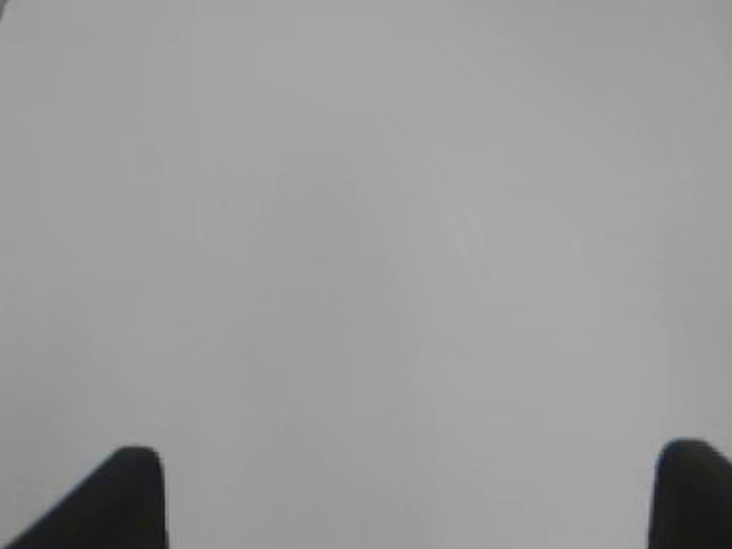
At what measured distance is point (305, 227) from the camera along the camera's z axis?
19.43 inches

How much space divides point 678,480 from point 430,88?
467 mm

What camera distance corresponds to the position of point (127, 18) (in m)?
0.653

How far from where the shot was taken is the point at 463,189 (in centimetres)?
49.6

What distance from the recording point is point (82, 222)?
52.3 centimetres

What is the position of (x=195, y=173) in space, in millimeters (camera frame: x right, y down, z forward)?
(-96, -57, 535)

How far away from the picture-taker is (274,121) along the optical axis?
55.6 centimetres

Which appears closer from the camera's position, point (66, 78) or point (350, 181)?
point (350, 181)

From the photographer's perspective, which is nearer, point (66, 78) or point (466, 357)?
point (466, 357)

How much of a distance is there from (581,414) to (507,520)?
5.7 centimetres

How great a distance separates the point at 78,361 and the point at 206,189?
4.76 inches

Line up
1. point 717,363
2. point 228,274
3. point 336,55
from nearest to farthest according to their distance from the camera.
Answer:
point 717,363
point 228,274
point 336,55

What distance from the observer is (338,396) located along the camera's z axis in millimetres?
422

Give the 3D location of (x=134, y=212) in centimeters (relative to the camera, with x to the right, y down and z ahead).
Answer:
(-12.5, -3.4, 52.1)

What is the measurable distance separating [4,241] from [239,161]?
132 millimetres

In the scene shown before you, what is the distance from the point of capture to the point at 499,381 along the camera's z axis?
414mm

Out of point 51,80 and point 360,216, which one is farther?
point 51,80

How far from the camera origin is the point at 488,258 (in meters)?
0.461

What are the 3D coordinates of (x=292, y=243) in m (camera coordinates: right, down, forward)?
(-0.038, -0.016, 0.488)

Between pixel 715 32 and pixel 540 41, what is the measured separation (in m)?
0.100

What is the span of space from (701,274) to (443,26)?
0.246 metres

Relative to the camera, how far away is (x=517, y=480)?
382 millimetres

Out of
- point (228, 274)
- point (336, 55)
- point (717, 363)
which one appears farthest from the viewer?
point (336, 55)
